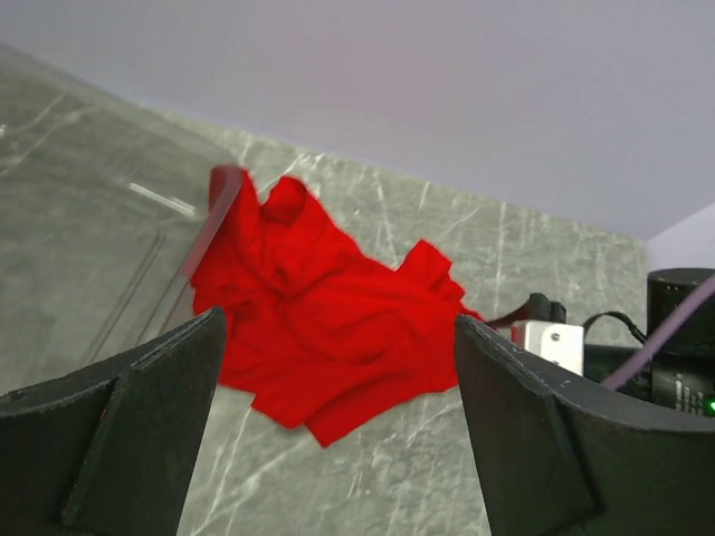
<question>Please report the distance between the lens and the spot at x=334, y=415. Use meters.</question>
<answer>Maybe 0.469 meters.</answer>
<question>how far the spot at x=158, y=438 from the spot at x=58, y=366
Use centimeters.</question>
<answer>Somewhere around 38.4 centimeters.</answer>
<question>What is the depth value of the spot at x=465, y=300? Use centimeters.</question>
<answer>The camera is 62.2 centimeters from the spot at x=465, y=300.</answer>
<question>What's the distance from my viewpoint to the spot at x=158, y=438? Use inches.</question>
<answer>I'd say 4.0 inches.</answer>
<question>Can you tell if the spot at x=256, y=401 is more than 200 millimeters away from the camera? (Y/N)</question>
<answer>Y</answer>
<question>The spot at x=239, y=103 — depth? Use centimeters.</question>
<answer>Looks like 57.6 centimeters.</answer>
